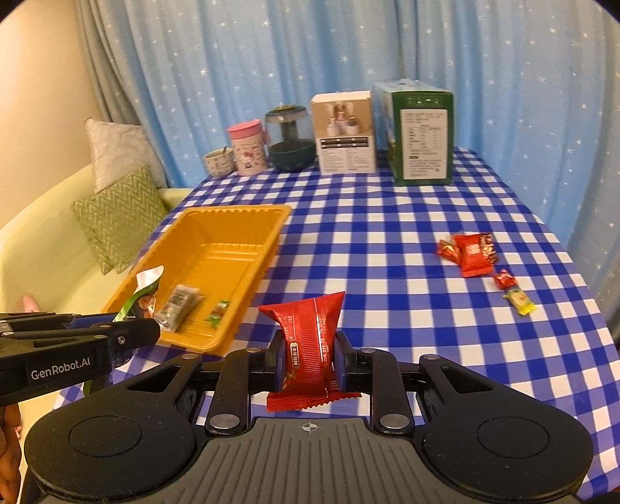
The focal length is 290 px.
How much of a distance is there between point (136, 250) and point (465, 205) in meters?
1.281

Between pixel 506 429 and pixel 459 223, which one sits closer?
pixel 506 429

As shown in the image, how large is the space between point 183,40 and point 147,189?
701mm

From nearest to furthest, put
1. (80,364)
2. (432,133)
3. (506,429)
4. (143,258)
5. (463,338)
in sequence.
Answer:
(506,429) → (80,364) → (463,338) → (143,258) → (432,133)

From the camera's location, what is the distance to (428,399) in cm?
7.4

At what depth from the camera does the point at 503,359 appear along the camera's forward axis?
0.264m

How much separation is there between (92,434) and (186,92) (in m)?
1.374

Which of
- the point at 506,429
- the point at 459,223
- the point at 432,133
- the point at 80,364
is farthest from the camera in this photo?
the point at 432,133

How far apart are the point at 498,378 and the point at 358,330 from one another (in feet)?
0.585

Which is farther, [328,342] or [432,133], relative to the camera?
[432,133]

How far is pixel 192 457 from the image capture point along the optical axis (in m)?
0.045

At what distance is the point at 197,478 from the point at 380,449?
1.39 inches

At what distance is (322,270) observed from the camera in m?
0.428

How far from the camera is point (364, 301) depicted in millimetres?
371

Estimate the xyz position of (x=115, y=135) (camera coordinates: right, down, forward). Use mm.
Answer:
(-958, -657, 1085)

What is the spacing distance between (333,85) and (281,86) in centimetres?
17.5

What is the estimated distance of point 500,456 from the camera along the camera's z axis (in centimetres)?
3.9

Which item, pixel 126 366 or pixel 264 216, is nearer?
pixel 126 366

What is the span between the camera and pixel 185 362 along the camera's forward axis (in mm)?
84

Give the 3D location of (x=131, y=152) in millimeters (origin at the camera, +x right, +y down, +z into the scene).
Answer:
(-877, -567, 1152)

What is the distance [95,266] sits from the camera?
114.8cm

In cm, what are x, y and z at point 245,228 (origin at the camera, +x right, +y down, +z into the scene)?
(-11.1, -6.8, 49.1)

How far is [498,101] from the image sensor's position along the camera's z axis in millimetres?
614
